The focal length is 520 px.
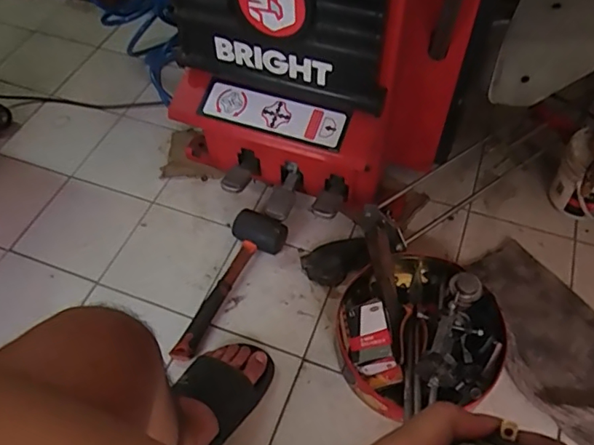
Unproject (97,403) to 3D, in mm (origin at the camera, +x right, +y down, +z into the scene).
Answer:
(-107, 97, 279)

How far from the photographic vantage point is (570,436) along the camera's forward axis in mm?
744

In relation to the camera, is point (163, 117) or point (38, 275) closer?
point (38, 275)

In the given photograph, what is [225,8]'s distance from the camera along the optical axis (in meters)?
0.74

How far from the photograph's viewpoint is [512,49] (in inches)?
33.58

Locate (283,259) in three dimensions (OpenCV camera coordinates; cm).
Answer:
(-2.5, 6.7, 94.7)

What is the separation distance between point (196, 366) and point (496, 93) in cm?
69.0

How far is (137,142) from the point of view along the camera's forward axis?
3.662 feet

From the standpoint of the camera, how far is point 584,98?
1.04m

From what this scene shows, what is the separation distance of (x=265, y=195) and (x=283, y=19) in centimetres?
38.6

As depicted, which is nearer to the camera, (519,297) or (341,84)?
(341,84)

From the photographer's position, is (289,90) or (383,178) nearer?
(289,90)

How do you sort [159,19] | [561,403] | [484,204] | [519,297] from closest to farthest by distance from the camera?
[561,403] < [519,297] < [484,204] < [159,19]

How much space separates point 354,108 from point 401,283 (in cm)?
31.5

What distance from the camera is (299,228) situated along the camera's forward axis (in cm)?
97.4

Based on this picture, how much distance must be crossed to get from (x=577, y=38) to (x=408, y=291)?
0.48 metres

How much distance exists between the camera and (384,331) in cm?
75.2

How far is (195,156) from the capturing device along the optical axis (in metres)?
1.07

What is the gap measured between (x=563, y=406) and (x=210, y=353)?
53.5 centimetres

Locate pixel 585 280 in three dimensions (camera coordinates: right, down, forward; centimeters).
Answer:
(51.7, 10.4, 92.9)

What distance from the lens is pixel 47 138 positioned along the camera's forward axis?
114.7 cm

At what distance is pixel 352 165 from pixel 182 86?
12.13 inches

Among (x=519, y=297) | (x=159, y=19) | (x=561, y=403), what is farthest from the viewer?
(x=159, y=19)
